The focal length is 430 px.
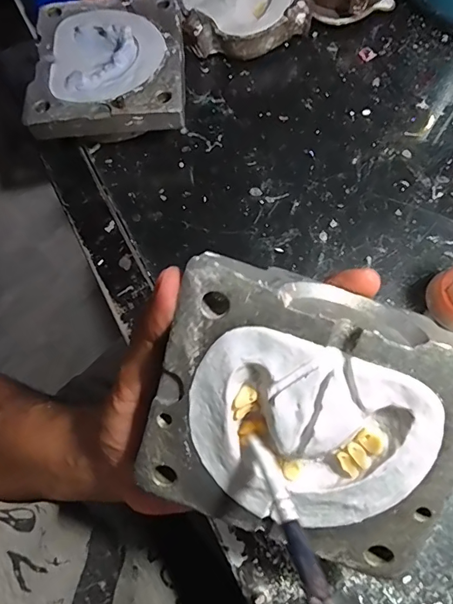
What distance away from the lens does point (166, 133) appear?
0.344 meters

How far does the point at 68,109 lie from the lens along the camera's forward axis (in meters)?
0.306

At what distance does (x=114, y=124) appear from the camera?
310mm

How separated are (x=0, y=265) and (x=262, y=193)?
116.1 cm

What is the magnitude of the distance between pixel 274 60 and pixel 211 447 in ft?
1.105

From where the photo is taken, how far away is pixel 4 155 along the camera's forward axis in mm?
1442

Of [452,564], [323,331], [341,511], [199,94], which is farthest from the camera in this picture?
[199,94]

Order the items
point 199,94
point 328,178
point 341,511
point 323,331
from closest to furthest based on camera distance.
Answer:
point 323,331 < point 341,511 < point 328,178 < point 199,94

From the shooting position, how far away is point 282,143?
0.340 metres

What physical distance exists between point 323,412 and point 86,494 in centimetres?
16.2

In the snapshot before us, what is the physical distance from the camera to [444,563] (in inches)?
9.27

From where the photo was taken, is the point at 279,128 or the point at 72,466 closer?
the point at 72,466

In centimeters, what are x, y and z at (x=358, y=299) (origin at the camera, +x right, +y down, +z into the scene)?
(5.4, -0.1, 17.7)

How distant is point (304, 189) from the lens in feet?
1.062

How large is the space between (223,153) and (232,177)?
0.024m

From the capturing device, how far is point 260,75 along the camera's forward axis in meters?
0.372

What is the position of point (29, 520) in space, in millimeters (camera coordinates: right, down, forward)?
(-110, 122, 246)

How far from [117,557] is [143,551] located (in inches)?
1.19

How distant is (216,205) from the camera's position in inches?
12.72

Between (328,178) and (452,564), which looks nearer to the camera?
(452,564)

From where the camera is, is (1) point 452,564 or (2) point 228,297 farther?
(1) point 452,564

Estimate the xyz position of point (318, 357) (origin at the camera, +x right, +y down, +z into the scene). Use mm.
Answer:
(35, 21, 161)

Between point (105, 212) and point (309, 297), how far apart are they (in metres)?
0.208
